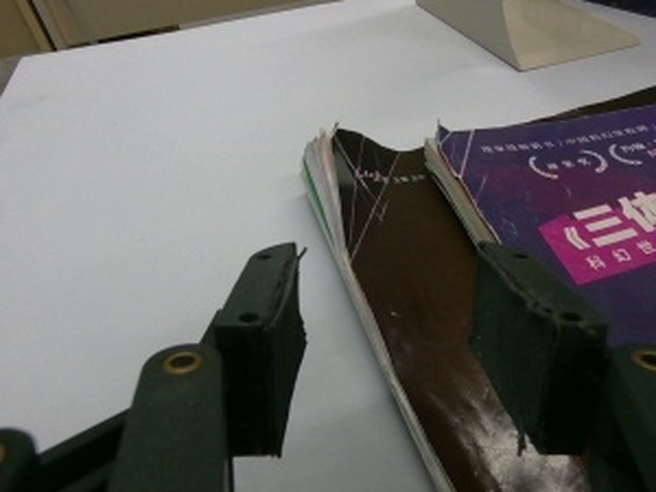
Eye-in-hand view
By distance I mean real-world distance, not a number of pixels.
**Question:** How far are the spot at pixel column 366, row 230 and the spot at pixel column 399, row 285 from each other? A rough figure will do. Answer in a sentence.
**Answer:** The direct distance between the spot at pixel column 366, row 230 and the spot at pixel column 399, row 285 works out to 1 in.

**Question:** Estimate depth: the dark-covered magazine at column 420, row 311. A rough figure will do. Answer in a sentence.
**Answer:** Looking through the camera, the dark-covered magazine at column 420, row 311 is about 5 in away.

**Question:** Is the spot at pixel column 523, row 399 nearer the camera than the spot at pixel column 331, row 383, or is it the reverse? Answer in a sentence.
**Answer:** Between the spot at pixel column 523, row 399 and the spot at pixel column 331, row 383, the one more in the foreground is the spot at pixel column 523, row 399.

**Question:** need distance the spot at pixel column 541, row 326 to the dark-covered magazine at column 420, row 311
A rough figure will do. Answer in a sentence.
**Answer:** The Euclidean distance from the spot at pixel column 541, row 326 to the dark-covered magazine at column 420, row 311 measures 3 in.

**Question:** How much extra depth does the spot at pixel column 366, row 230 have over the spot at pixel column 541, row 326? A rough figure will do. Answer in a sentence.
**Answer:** The camera's distance to the spot at pixel column 366, row 230 is greater than its distance to the spot at pixel column 541, row 326 by 3 in.

